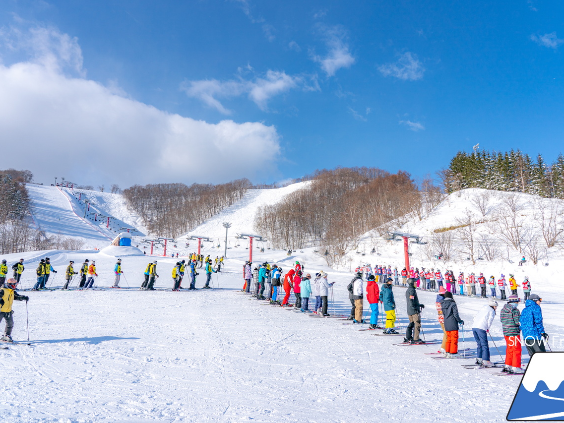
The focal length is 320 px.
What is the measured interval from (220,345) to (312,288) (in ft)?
17.3

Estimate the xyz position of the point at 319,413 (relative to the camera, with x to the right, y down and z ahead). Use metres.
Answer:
(0.51, 2.76, 4.32)

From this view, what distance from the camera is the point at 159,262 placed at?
31.7 m

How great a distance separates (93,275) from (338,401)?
59.9 ft

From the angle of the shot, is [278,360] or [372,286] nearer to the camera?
[278,360]

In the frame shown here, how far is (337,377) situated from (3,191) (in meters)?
76.6

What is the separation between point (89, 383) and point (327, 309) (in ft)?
30.8

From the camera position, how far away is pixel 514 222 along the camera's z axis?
1312 inches

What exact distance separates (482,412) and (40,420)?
574cm

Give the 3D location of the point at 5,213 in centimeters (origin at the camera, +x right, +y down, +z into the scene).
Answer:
(-4664, 38, 5373)

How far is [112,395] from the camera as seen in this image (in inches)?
182

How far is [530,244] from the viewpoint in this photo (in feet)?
104

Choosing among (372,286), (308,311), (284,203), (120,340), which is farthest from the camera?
(284,203)

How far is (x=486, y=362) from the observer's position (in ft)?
20.9

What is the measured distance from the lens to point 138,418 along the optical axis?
398cm

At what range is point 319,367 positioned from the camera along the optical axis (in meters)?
6.23

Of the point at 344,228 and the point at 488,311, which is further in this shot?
the point at 344,228

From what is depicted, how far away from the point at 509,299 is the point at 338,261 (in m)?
38.0

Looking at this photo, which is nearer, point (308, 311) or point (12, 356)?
point (12, 356)

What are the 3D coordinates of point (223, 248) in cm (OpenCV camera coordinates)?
(-1001, 648, 5490)

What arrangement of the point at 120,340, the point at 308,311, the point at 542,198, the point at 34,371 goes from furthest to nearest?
the point at 542,198 > the point at 308,311 > the point at 120,340 > the point at 34,371

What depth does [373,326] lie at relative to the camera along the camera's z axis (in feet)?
31.8

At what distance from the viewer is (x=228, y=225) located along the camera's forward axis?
130 feet
